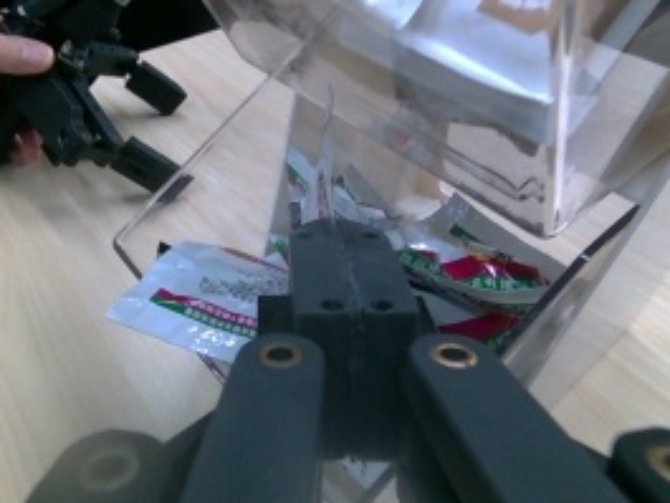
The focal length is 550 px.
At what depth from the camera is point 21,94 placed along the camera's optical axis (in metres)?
0.290

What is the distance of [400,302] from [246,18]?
11.3 cm

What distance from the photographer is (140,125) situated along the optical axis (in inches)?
15.72

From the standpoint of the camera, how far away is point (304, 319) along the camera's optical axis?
8.3cm

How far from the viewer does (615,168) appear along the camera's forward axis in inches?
5.30

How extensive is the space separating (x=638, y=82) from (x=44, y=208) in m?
0.323

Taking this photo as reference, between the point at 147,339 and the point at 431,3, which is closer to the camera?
the point at 431,3

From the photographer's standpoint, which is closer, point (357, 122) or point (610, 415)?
point (357, 122)

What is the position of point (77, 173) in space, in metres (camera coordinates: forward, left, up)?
(0.352, 0.173, 0.052)

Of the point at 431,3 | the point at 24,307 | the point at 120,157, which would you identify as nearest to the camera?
the point at 431,3

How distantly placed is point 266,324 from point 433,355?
30 millimetres

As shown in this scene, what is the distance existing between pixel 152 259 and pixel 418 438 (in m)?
0.150

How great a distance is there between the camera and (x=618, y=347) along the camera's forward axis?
0.274 metres

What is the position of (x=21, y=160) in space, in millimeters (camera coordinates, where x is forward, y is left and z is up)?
(350, 212, 61)

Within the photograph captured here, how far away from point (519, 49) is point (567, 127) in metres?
0.016

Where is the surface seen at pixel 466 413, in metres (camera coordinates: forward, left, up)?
(0.062, -0.014, -0.018)

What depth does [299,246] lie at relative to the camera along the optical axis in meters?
0.111

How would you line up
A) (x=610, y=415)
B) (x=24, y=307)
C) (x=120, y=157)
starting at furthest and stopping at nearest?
(x=120, y=157) → (x=24, y=307) → (x=610, y=415)

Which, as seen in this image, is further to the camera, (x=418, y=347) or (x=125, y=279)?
(x=125, y=279)

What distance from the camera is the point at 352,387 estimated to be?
8.4 cm

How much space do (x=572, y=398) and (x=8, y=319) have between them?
27.1 centimetres

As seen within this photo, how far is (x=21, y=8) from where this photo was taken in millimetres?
285

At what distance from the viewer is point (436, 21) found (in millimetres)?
102
